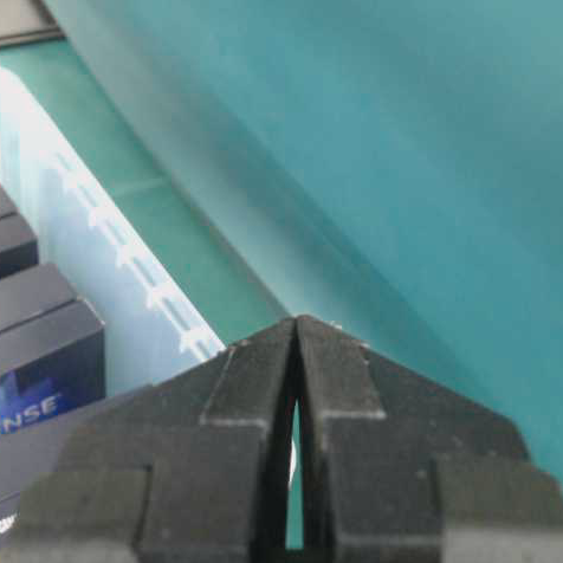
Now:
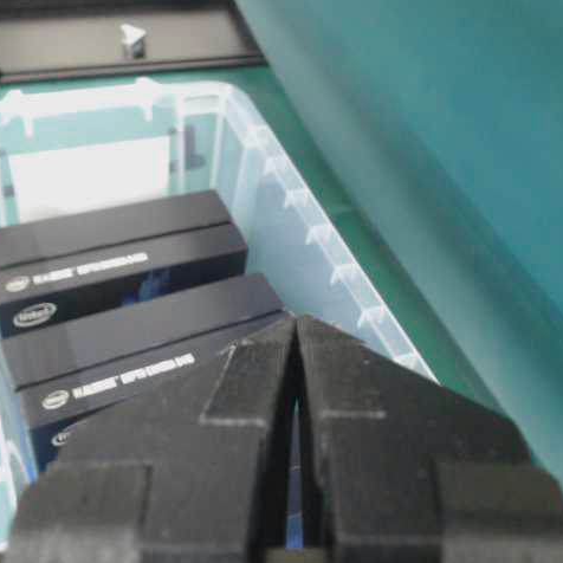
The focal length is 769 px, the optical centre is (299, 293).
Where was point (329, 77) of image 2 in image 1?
[129, 47]
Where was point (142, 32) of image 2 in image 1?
out of view
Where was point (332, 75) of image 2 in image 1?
[132, 44]
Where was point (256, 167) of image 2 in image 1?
[38, 156]
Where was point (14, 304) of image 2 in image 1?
out of view
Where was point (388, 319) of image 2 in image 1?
[177, 297]
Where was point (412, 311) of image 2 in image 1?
[234, 278]
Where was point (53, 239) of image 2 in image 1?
out of view
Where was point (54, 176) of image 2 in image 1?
out of view
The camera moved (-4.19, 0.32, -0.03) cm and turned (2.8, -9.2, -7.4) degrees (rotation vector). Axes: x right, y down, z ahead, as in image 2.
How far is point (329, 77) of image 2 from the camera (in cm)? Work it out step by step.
Same point in image 1: (129, 47)
Lens distortion: small
With the camera's turn undone = (129, 47) rotated by (-2.8, 9.2, 7.4) degrees = (286, 81)
Shift in x = 286 − 329 = -43 px
Pixels from centre = 286 − 299 = -13 px
Depth = (focal length × move right − pixels from centre × move ahead) ÷ shift = (769 × (-4.19) − (-13) × (-0.03)) ÷ (-43) = (-3222.11 − 0.39) ÷ (-43) = -3222.5 ÷ (-43) = 74.9 cm
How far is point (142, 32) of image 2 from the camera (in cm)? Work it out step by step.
Same point in image 1: out of view, so can't triangulate
Estimated depth ≈ 80.5 cm
